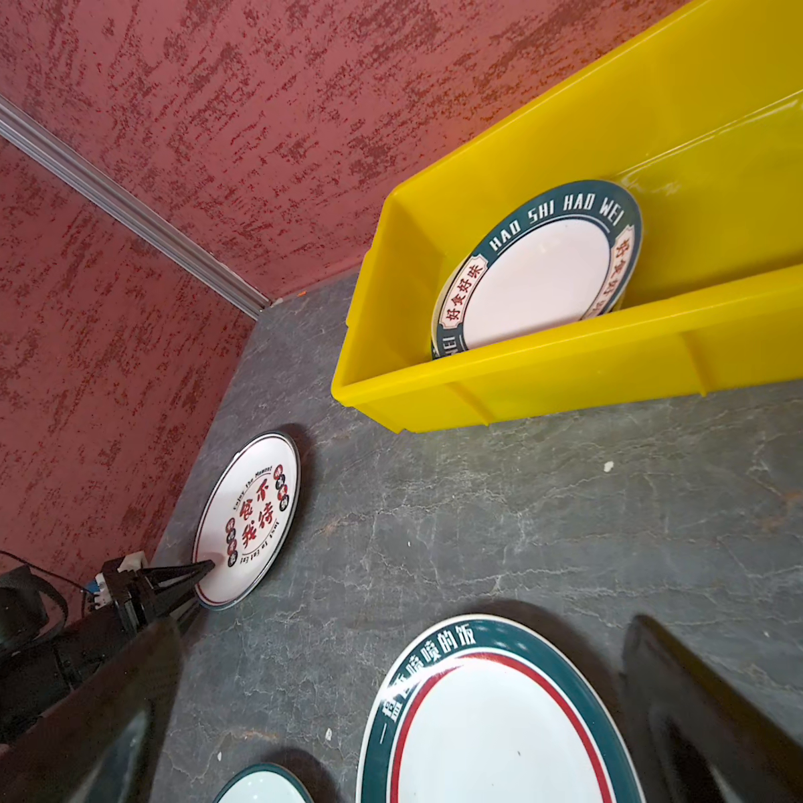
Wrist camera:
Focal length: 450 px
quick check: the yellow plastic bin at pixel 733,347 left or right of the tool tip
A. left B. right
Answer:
B
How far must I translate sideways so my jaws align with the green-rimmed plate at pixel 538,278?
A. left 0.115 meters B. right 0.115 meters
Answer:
B
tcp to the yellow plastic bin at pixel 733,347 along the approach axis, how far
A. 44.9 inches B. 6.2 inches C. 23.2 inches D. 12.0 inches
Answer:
B
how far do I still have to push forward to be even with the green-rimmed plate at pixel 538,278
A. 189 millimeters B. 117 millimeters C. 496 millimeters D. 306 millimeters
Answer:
D
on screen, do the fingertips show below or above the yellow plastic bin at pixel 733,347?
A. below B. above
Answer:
A
